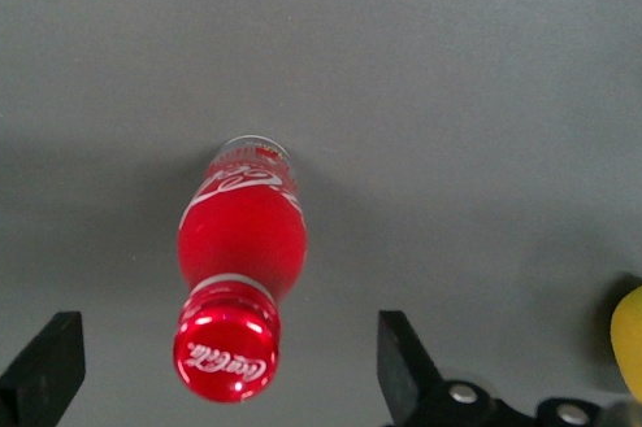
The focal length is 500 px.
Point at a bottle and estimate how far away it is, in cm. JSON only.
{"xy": [243, 229], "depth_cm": 17.3}
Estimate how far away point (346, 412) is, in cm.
34.0
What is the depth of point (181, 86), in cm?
29.8
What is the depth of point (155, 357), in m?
0.332
